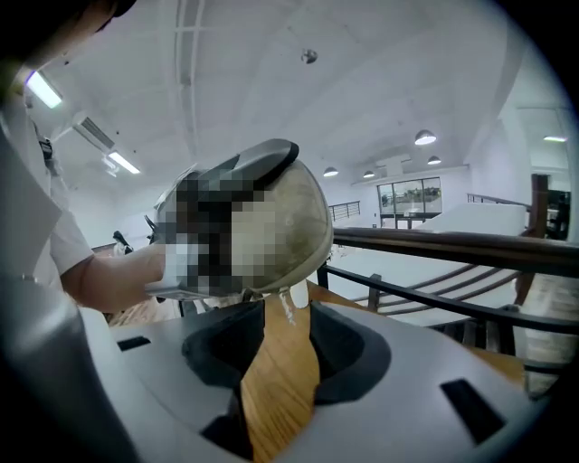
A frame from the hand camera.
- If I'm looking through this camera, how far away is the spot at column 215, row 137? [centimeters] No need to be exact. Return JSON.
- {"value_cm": 274}
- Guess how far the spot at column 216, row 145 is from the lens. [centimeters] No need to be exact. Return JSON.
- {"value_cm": 299}
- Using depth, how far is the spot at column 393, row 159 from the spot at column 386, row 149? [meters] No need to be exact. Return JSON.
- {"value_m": 0.48}
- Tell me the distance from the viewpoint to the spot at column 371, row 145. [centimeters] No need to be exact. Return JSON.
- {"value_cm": 379}
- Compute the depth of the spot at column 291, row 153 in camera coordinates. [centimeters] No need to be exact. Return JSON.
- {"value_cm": 11}
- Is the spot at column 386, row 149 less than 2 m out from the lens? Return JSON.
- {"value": false}
